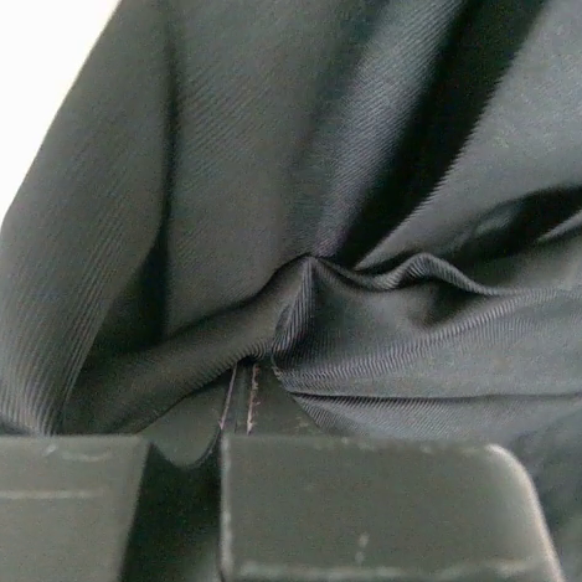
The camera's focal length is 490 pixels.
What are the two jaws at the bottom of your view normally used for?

Gripping and holding objects

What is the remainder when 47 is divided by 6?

The remainder is 5, because 6 times 7 is 42.

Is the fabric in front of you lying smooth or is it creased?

The fabric is creased, with several folds in it.

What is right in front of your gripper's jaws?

Dark ribbed fabric

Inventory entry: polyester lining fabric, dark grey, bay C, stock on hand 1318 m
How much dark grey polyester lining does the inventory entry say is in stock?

1318 m

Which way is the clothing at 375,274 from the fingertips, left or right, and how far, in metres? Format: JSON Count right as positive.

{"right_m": 0.037}

